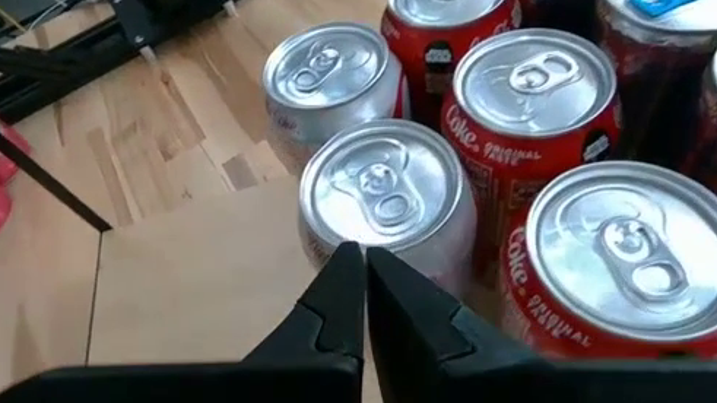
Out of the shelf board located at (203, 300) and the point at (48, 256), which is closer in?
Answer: the shelf board located at (203, 300)
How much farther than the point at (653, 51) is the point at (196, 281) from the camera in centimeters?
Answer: approx. 13.1 cm
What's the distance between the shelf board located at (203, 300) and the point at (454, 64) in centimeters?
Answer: approx. 20.0 cm
